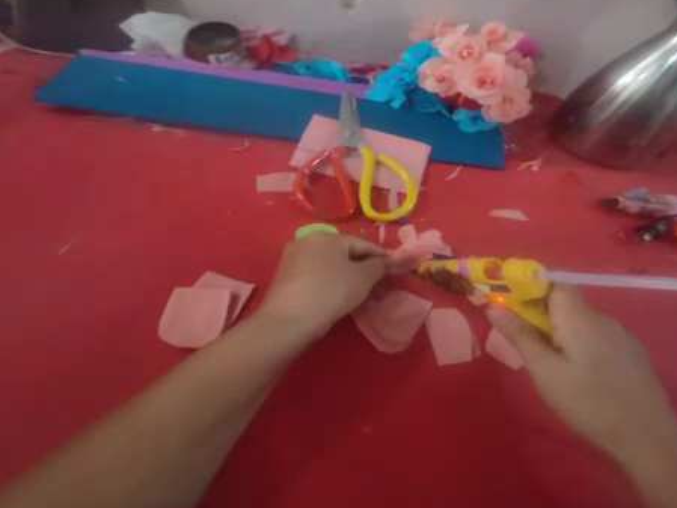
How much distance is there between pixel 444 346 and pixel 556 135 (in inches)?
15.44

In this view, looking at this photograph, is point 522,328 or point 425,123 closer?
point 522,328

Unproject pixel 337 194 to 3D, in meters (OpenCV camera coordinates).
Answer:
(-0.001, -0.073, 0.446)

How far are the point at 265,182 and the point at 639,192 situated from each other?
40.1 centimetres

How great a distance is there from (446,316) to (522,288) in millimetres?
97

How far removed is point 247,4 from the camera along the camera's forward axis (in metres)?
0.53

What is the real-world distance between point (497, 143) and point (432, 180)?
115mm

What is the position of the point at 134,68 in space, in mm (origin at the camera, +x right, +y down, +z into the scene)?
(-229, -266, 489)

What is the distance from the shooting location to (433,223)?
1.466 feet

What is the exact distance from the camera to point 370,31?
555 mm

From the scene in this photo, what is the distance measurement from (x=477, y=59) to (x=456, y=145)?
0.13 m

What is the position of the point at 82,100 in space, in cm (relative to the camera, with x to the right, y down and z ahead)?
(-27.0, -20.8, 47.7)

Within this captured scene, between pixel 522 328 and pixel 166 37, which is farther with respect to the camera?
pixel 166 37

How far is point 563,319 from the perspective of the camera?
29.6cm

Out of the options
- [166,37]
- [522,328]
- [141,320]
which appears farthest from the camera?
[166,37]

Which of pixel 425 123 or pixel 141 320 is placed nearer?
pixel 141 320

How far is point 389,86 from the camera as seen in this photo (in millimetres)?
508

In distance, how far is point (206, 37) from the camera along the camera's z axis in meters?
0.56

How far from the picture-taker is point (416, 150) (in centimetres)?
49.1

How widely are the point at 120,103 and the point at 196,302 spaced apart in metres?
0.31

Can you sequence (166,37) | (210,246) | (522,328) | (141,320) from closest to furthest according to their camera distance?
1. (522,328)
2. (141,320)
3. (210,246)
4. (166,37)

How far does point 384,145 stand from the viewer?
0.48 meters

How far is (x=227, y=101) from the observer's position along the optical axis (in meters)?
0.49
